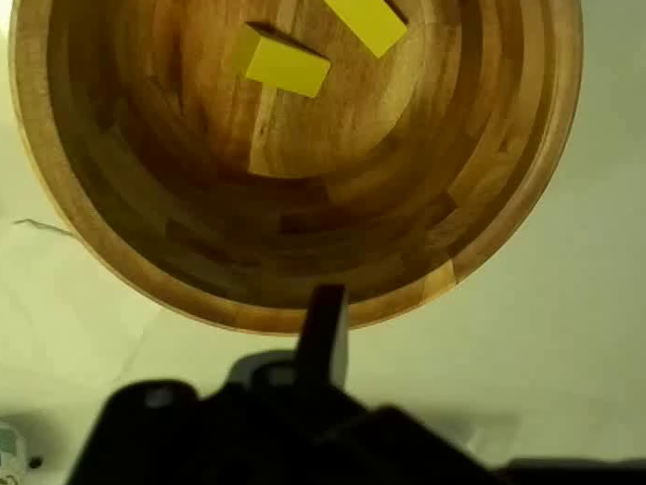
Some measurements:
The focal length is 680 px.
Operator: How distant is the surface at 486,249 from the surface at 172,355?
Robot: 294mm
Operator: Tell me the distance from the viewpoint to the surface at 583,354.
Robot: 684mm
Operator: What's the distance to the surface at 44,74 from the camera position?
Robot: 337mm
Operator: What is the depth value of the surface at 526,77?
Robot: 408mm
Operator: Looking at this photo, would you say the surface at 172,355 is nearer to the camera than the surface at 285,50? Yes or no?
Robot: No
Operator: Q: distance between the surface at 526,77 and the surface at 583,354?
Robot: 381mm
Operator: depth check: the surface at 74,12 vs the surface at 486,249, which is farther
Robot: The surface at 486,249
